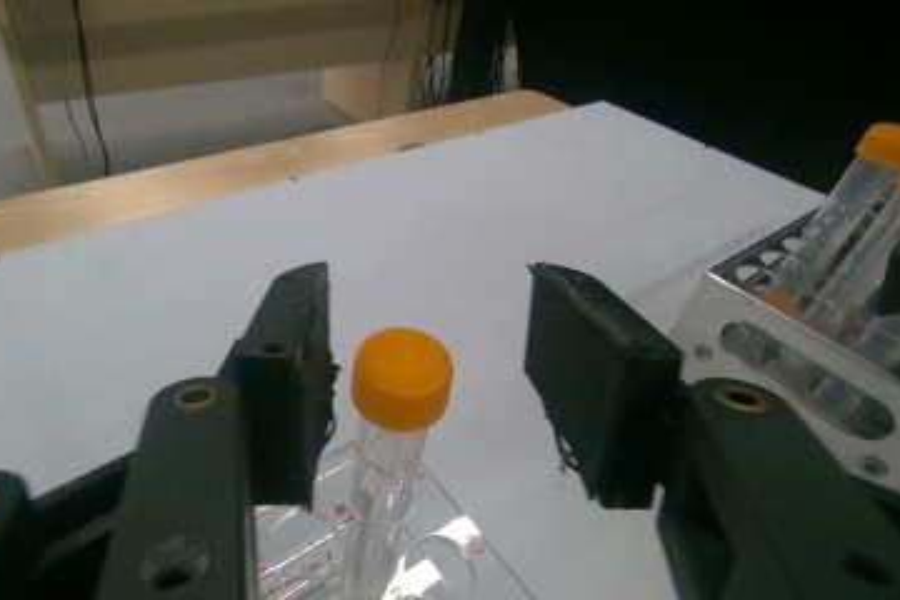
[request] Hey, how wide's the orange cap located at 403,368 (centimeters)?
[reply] 2.0 cm
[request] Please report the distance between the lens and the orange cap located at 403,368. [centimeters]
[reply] 11.2 cm
